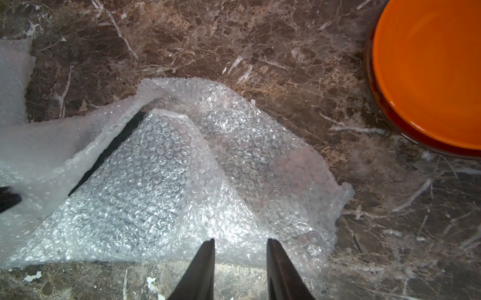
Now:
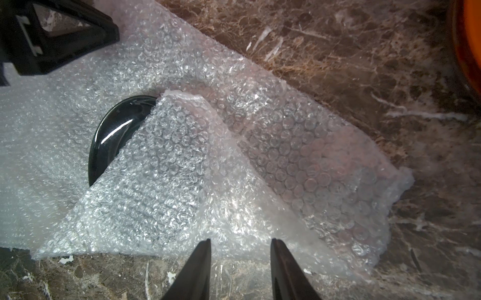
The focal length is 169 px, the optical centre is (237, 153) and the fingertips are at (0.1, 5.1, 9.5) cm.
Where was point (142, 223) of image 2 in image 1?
[123, 229]
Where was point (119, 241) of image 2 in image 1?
[98, 248]
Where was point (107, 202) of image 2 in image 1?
[88, 209]
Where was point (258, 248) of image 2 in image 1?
[229, 250]
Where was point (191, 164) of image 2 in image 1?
[173, 174]
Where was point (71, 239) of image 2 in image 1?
[46, 247]
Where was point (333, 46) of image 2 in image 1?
[290, 74]
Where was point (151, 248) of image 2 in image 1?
[130, 253]
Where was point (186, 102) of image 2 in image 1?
[171, 119]
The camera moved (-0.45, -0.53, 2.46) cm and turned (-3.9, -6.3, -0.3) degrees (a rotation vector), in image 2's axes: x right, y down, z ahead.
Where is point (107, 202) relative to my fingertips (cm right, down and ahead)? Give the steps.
Match in image 1: (88, 209)
Lens distortion: small
With the camera's turn undone = (88, 209) rotated by (3.9, 6.3, 0.3) degrees = (120, 192)
Disparity in x = 120 − 107 = 13 px
Pixels from centre = 120 − 237 = -117 px
Depth = (focal length × move right − pixels from centre × move ahead) ÷ disparity = (169 × (-0.45) − (-117) × 2.46) ÷ 13 = (-76.05 − (-287.82)) ÷ 13 = 211.77 ÷ 13 = 16.3 cm
Right of the camera ≈ -12.6 cm
Down from the camera ≈ 4.3 cm
From the fingertips = (right, down, depth) − fingertips = (-12.6, 4.3, 16.3) − (0.1, 5.1, 9.5) = (-12.7, -0.8, 6.8) cm
Between the fingers? no
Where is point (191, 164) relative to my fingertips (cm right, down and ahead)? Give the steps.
Match in image 1: (173, 174)
Lens distortion: small
With the camera's turn undone = (173, 174) rotated by (3.9, 6.3, 0.3) degrees = (194, 162)
Disparity in x = 194 − 191 = 3 px, too small to triangulate
Depth by eye ≈ 15.7 cm
Right of the camera ≈ -4.4 cm
Down from the camera ≈ 0.9 cm
From the fingertips = (right, down, depth) − fingertips = (-4.4, 0.9, 15.7) − (0.1, 5.1, 9.5) = (-4.5, -4.2, 6.2) cm
Between the fingers? no
